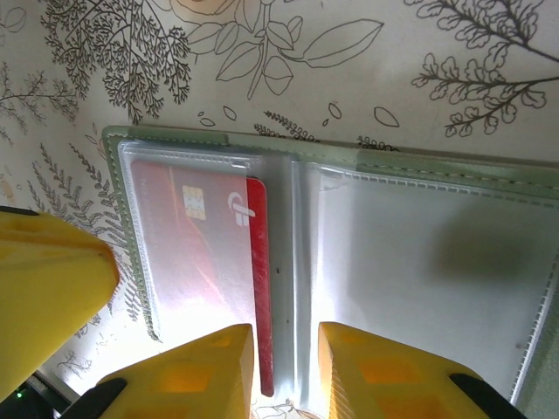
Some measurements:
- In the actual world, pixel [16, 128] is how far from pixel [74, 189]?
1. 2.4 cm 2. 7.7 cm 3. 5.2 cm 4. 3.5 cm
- 3.
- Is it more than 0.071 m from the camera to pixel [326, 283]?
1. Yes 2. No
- 1.
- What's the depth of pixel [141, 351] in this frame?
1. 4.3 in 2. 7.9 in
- 2.
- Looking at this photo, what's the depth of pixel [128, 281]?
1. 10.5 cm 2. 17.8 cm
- 2.
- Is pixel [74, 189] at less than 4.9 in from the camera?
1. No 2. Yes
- 1.
